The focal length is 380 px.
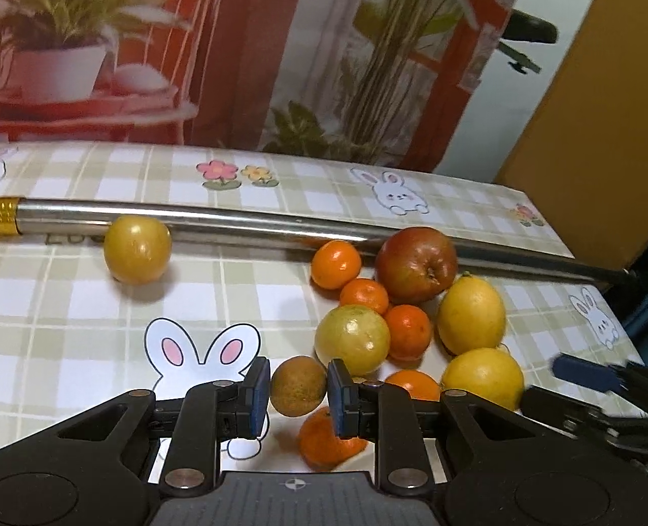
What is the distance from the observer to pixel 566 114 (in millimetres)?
505

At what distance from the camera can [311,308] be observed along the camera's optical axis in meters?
0.27

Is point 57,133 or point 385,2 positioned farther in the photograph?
point 385,2

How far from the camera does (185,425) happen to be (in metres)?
0.07

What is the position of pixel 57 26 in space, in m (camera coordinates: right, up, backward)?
(-0.347, 0.324, -0.333)

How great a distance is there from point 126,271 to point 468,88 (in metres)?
0.69

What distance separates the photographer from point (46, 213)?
218 mm

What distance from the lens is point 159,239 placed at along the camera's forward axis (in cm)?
22.1

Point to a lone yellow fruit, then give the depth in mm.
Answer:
(136, 249), 210 mm

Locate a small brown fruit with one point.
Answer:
(297,380)

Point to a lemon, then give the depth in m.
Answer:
(471, 315), 0.254 m

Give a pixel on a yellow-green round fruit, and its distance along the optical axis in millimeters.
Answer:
(351, 339), 219 millimeters

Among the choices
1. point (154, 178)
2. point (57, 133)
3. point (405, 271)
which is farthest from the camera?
point (57, 133)

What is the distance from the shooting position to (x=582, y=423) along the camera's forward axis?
0.15 meters

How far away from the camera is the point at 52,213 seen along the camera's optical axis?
22.0cm

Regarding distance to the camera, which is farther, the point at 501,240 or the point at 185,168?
the point at 501,240

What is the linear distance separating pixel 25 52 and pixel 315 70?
44.7 cm

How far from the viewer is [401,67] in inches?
22.65

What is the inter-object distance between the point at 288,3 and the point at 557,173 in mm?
514

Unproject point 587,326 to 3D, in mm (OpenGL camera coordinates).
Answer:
(331, -75, -382)

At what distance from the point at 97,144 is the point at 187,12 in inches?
9.15

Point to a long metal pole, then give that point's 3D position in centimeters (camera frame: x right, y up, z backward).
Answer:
(252, 225), at (-5.3, 2.8, -27.7)

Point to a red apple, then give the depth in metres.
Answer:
[416,264], 0.266 metres
